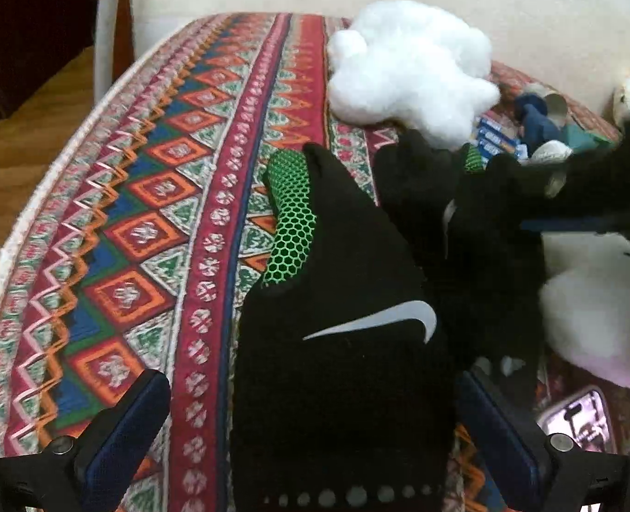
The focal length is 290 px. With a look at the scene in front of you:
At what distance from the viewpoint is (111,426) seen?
0.057 meters

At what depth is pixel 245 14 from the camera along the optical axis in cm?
36.7

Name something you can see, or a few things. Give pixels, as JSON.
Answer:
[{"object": "patterned worktop", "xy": [129, 214]}]

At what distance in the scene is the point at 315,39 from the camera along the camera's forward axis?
312mm

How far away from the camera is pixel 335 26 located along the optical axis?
0.375 m
